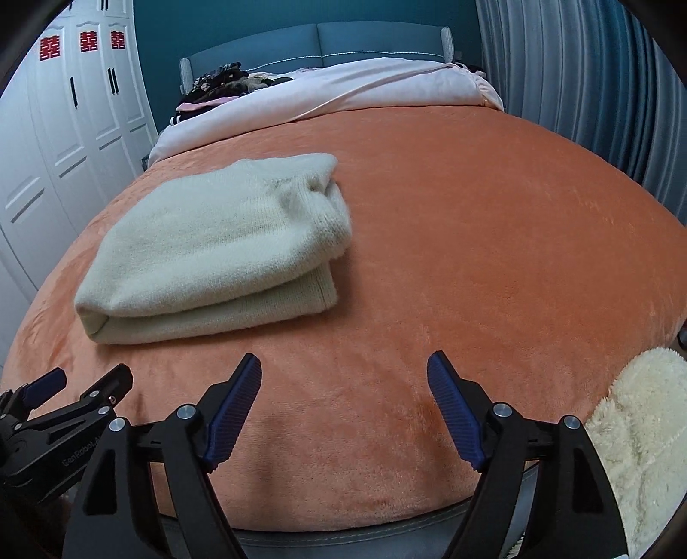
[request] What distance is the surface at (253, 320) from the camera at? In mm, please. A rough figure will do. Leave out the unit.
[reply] 164
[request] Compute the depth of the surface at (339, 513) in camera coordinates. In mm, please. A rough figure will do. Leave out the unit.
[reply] 100
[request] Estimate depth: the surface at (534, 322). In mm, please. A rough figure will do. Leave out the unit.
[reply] 152
